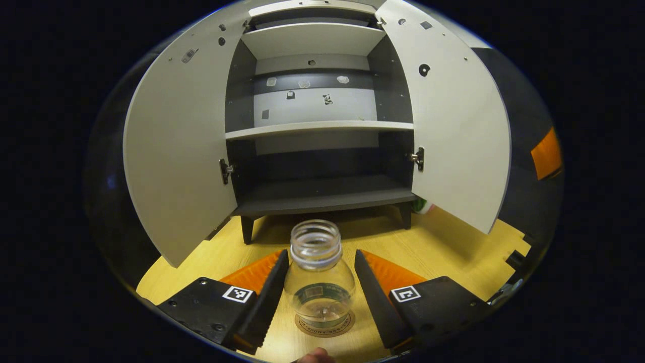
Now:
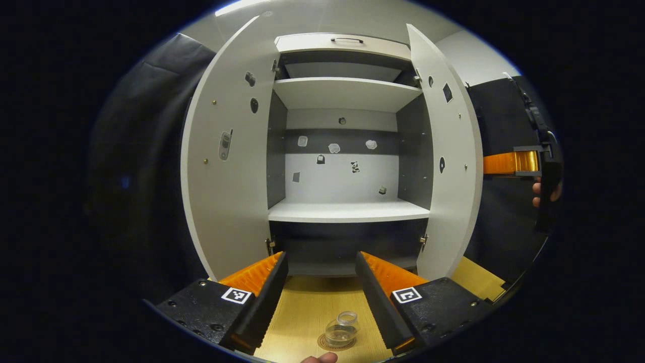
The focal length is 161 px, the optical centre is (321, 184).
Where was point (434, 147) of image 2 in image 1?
[404, 68]
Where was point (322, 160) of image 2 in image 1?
[292, 95]
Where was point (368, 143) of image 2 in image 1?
[339, 78]
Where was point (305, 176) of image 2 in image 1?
[275, 112]
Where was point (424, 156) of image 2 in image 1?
[397, 77]
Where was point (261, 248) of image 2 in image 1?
[215, 169]
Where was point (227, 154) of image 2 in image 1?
[190, 61]
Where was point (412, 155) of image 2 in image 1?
[386, 83]
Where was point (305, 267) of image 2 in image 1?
[274, 202]
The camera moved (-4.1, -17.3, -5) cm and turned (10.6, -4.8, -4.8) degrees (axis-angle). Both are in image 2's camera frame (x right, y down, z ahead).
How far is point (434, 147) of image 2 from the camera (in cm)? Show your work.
Same point in image 1: (404, 68)
Lens distortion: too large to triangulate
Estimated depth: about 36.1 cm
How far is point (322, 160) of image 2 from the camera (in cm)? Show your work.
Same point in image 1: (292, 95)
Lens distortion: too large to triangulate
Estimated depth: about 64.7 cm
